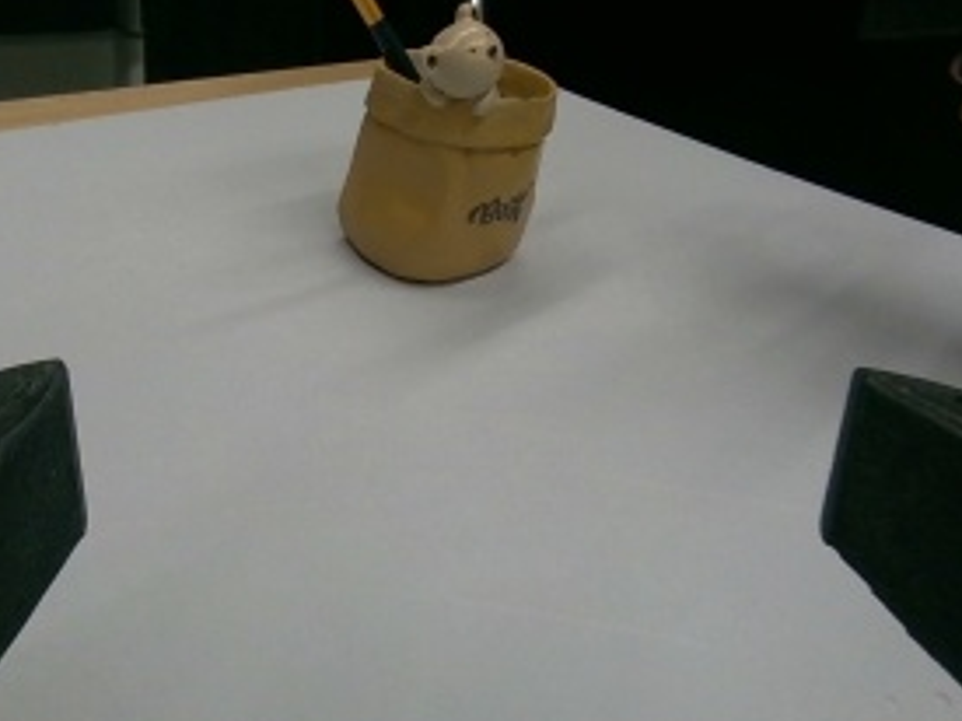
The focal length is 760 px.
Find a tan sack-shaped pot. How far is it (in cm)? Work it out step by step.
Location: (442, 166)
Edges: (359, 146), (533, 187)
Apparent size = sqrt((533 - 359)**2 + (187 - 146)**2) = 179 px
True size ~ 7.3 cm
Distance = focal length * true size / apparent size = 760 * 7.3 / 179 = 31.0 cm
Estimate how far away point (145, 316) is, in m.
0.274
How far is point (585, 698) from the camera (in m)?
0.175
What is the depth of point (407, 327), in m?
0.294
